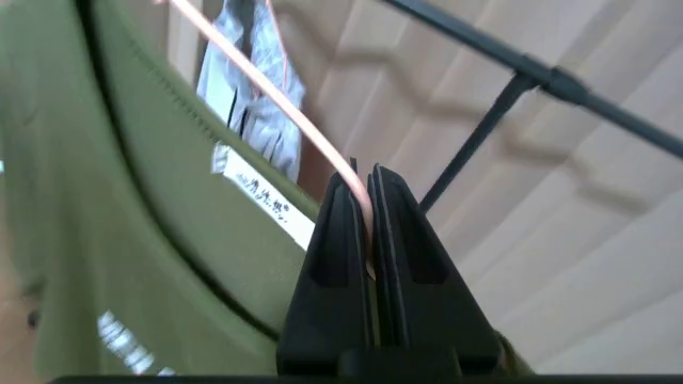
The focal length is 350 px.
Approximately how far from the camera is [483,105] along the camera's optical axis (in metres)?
0.633

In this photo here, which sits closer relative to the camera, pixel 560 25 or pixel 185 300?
pixel 185 300

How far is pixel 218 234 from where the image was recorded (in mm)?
152

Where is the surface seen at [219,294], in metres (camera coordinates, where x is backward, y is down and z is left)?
(-0.164, 0.048, 0.057)

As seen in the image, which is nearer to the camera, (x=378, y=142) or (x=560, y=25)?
(x=560, y=25)

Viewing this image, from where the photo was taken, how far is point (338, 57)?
642 millimetres

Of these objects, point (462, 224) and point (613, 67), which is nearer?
point (613, 67)

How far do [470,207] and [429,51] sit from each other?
0.371 meters

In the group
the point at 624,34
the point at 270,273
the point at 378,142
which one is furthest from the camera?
the point at 378,142

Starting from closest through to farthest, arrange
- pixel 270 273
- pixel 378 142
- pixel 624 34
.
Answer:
pixel 270 273 < pixel 624 34 < pixel 378 142

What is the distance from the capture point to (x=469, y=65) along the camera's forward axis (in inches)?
23.52

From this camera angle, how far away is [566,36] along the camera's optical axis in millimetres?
545

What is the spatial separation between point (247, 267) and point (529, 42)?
0.610 m

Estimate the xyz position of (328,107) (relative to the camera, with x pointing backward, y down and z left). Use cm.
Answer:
(-72.2, -18.2, 2.3)

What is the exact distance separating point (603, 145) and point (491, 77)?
0.256 metres

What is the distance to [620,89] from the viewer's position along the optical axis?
57.2cm

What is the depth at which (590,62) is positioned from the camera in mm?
557

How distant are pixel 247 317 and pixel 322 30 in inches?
22.80

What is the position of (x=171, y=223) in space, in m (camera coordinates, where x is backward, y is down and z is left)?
(-0.168, 0.014, 0.082)

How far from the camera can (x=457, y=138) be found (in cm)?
69.0

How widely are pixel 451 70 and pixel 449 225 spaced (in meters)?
0.385

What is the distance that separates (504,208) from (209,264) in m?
0.756

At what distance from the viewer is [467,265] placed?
92.5 centimetres
